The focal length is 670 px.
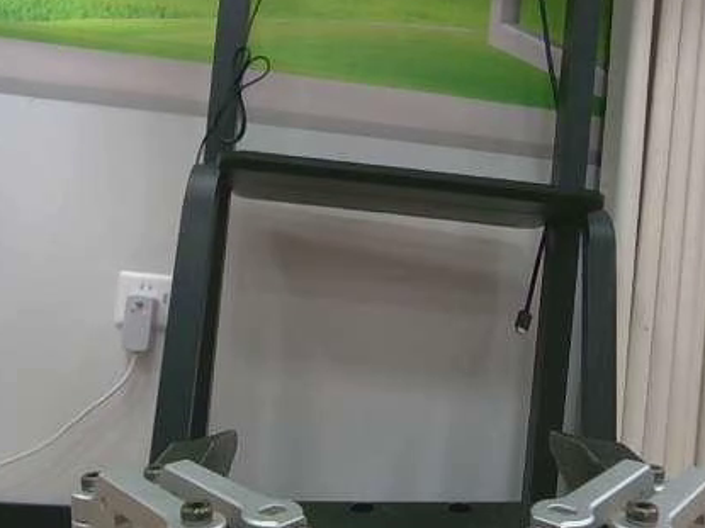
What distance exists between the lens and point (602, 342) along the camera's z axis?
2.746 ft

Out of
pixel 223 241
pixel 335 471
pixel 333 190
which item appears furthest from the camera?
pixel 335 471

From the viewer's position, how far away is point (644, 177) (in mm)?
1020

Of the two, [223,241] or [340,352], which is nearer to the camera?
[223,241]

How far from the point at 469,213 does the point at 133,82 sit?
22.33 inches

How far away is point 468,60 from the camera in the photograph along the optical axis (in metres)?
1.133

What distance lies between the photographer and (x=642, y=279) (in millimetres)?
1004

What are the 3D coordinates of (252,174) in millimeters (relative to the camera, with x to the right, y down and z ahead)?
(-122, -109, 821)

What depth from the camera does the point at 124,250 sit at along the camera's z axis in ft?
3.472

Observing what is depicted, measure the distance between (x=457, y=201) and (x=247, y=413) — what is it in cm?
49.3

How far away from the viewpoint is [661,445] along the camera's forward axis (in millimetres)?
990

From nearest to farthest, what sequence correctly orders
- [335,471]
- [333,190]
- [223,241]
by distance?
[333,190] < [223,241] < [335,471]

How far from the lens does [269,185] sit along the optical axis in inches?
35.11

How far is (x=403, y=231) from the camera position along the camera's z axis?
3.655ft

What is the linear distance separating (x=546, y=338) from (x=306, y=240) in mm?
409

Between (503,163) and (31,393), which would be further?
(503,163)

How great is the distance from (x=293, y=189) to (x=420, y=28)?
415 mm

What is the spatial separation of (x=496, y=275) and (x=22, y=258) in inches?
30.11

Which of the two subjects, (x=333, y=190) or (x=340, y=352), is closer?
(x=333, y=190)

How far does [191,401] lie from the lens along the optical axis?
784 mm

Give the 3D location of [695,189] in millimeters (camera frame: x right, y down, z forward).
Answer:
(528, -115, 1017)

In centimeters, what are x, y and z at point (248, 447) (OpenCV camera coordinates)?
(-16.9, 30.0, 107.4)

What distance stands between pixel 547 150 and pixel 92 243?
2.520 feet
